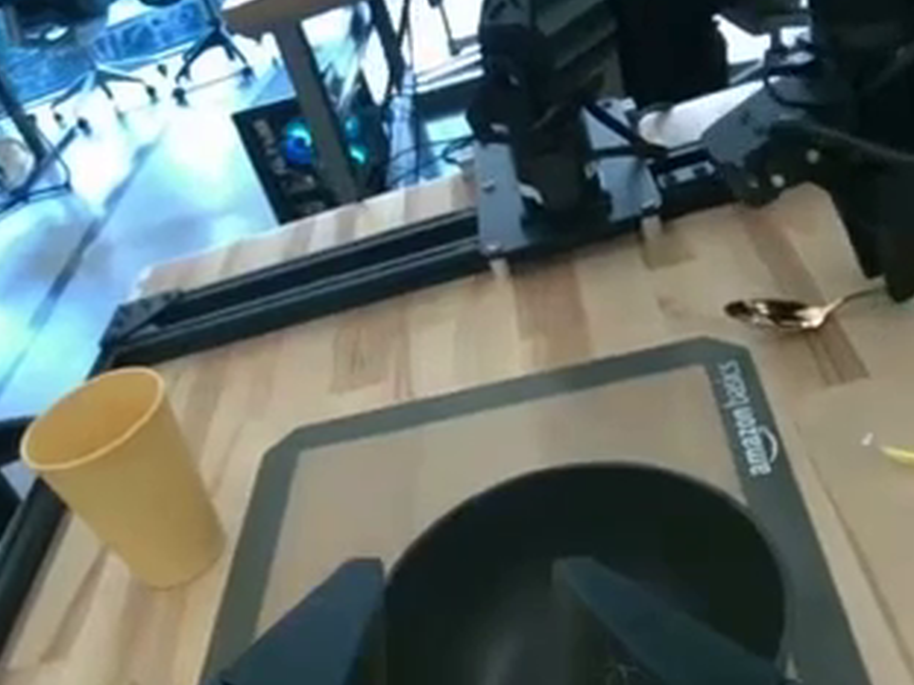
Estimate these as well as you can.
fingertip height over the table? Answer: 25.8 cm
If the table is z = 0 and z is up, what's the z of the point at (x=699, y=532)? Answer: 6.2 cm
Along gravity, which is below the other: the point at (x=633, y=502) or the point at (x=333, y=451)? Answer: the point at (x=333, y=451)
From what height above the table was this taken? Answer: 34.0 cm
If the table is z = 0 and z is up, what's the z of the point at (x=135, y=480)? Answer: 7.7 cm
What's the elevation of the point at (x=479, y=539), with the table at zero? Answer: 6.2 cm
